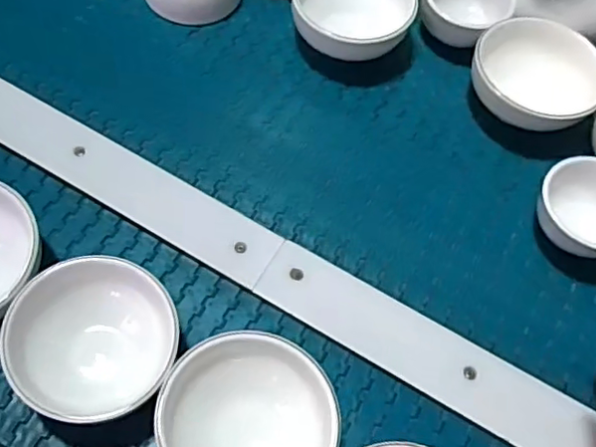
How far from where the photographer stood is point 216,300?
0.468 metres

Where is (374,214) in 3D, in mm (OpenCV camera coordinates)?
(64, -6, 532)

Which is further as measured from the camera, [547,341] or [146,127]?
[146,127]

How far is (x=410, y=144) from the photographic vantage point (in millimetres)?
569

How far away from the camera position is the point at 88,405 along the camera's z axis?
0.412 m

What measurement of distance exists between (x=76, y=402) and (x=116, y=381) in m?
0.033

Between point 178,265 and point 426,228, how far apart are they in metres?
0.212

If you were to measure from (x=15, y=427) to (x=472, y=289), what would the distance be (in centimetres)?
36.4

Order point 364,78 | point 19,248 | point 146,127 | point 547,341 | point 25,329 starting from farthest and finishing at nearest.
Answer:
point 364,78
point 146,127
point 547,341
point 19,248
point 25,329

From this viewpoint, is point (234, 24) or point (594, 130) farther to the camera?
point (234, 24)

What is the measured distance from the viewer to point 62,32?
1.939 feet

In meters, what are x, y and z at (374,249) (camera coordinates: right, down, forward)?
(0.062, 0.023, 0.513)

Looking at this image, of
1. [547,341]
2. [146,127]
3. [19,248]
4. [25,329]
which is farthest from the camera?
[146,127]

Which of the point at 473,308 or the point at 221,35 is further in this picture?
the point at 221,35

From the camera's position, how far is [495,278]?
20.11 inches

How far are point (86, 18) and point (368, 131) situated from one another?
0.992 ft

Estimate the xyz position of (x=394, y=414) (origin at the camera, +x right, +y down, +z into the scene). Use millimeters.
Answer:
(69, 140, 442)

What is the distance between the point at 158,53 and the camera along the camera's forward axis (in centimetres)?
59.6

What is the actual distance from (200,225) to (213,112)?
12.1 centimetres

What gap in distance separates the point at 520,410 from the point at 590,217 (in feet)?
0.546

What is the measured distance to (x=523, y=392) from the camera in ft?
1.522

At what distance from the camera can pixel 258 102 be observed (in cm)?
57.3

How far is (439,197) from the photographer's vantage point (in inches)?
21.44
